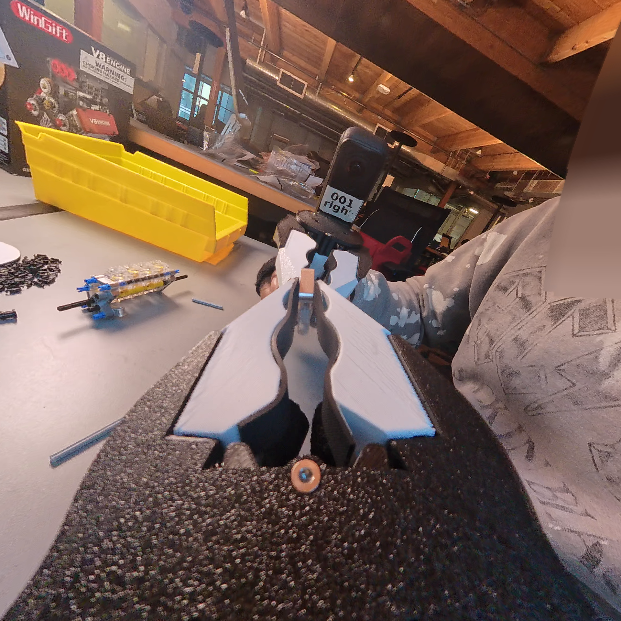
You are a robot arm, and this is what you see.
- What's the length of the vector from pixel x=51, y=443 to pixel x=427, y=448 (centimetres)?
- 21.0 cm.
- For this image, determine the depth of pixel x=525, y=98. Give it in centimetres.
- 325.5 cm.
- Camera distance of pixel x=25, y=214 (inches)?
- 14.2 in.
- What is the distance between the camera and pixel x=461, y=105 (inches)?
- 138.4 in.
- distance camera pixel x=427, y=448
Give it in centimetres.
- 6.1 cm.
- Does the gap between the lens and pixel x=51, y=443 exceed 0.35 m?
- No.
